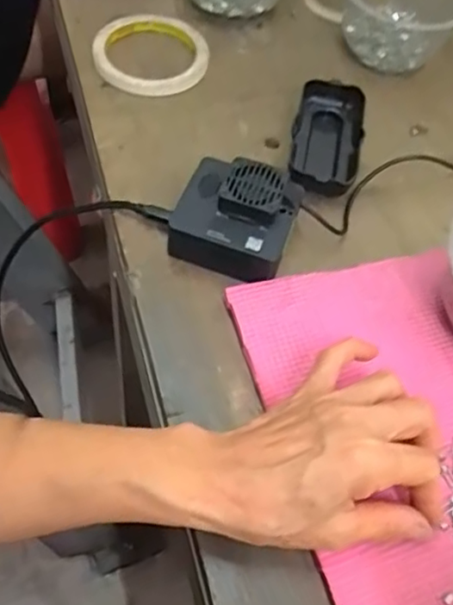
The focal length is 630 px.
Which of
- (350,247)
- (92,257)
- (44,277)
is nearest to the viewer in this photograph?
(350,247)

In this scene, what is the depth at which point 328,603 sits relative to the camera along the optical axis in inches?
13.11

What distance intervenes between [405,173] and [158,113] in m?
0.20

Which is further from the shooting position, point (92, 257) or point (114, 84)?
point (92, 257)

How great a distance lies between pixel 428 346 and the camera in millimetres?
412

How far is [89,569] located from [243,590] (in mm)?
713

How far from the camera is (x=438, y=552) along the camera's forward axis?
1.131ft

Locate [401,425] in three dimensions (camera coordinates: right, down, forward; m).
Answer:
(0.090, 0.063, 0.327)

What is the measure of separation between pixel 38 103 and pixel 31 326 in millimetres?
477

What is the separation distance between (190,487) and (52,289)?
0.75m

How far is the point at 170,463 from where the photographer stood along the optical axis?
31.1 cm

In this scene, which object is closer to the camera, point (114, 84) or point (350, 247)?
point (350, 247)

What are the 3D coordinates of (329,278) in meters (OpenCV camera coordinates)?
(0.069, -0.016, 0.429)

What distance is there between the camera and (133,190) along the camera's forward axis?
1.599 feet

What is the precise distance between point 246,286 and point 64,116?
44.30 inches

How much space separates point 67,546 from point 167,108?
2.403 ft

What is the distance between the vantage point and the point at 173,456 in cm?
31.4

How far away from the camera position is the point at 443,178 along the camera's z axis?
0.52 m

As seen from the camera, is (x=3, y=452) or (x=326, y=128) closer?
(x=3, y=452)

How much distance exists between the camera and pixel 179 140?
0.50m

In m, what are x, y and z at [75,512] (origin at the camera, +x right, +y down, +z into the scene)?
(-0.075, 0.104, 0.311)

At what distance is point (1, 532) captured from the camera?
0.32m

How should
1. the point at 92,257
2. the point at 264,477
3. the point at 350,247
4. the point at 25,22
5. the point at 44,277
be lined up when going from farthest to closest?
1. the point at 92,257
2. the point at 44,277
3. the point at 25,22
4. the point at 350,247
5. the point at 264,477
